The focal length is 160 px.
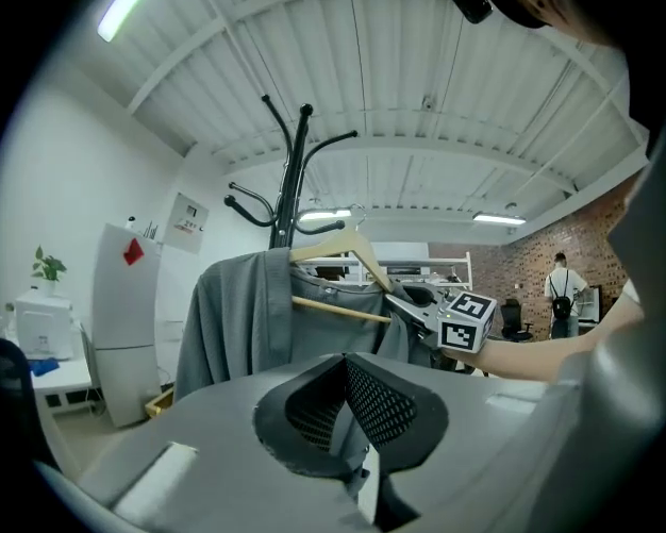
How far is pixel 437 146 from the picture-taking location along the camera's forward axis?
127.4 centimetres

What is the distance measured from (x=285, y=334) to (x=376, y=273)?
194 millimetres

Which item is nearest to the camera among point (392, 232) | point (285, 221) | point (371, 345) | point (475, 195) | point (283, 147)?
point (371, 345)

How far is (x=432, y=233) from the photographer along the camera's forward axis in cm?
299.6

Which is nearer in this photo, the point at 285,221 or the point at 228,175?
the point at 285,221

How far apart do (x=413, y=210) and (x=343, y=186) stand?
4.670ft

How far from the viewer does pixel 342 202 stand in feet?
9.183

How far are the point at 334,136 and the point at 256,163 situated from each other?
3.294ft

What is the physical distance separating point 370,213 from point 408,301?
2865 mm

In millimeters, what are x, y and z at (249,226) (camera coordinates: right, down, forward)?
(-1449, -701, 2574)

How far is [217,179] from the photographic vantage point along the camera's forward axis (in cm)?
174.4

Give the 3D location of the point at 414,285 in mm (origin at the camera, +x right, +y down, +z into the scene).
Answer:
(173, 41, 316)

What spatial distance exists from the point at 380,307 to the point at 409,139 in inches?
75.25

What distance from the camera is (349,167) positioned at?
1924 millimetres

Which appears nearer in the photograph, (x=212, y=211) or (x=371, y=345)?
(x=371, y=345)

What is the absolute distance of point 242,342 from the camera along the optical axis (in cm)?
18.0

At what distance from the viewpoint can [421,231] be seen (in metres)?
3.038

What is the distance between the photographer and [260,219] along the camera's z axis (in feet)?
9.708

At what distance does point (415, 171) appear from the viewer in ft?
6.017

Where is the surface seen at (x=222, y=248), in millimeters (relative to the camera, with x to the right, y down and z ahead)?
(-1529, -253, 1986)

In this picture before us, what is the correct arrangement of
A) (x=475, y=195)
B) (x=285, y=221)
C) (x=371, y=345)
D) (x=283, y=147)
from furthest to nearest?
(x=475, y=195)
(x=283, y=147)
(x=285, y=221)
(x=371, y=345)

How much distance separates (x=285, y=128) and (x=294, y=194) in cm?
20.7

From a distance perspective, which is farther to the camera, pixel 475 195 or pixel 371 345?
pixel 475 195
